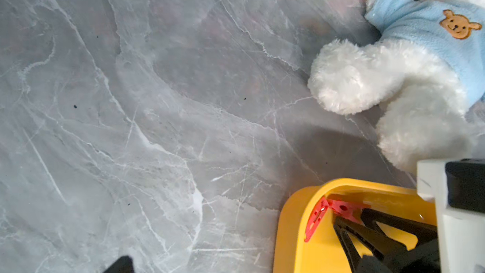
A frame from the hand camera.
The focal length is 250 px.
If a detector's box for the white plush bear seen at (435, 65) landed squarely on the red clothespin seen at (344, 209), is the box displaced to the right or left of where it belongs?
left
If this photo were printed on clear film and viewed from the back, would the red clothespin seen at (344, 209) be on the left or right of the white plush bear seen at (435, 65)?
right
